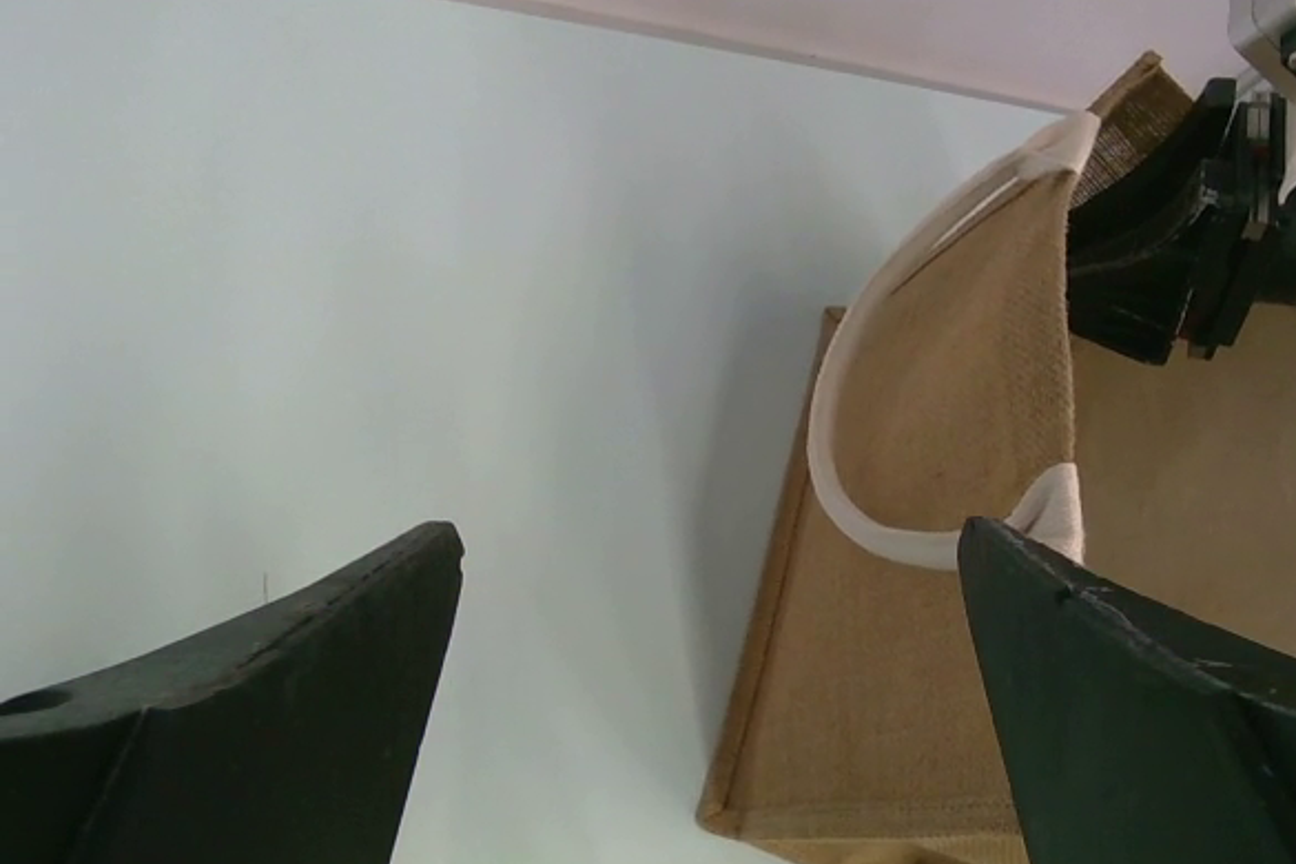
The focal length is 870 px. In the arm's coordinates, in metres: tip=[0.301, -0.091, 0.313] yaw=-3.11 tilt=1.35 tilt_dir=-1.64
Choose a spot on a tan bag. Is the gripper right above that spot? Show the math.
Tan bag: pixel (1237, 484)
Going straight down, the gripper lands at: (457, 737)
Offset right in the image: about 0.354 m
Offset up in the image: about 0.119 m
Image right, in the arm's axes = (cos(yaw), sin(yaw)) = (cos(-3.11), sin(-3.11)) = (-1.000, -0.032)
Image up, in the arm's axes = (-sin(yaw), cos(yaw)) = (0.032, -1.000)
Move = offset right * image right + offset up * image up = 0.354 * (-1.000, -0.032) + 0.119 * (0.032, -1.000) = (-0.350, -0.130) m
New position = tip + move = (0.301, -0.091) + (-0.350, -0.130) = (-0.049, -0.221) m
Length of the move = sqrt((-0.350)^2 + (-0.130)^2) = 0.373 m
Lined up (within 0.02 m)? 0.373 >= 0.02, so no
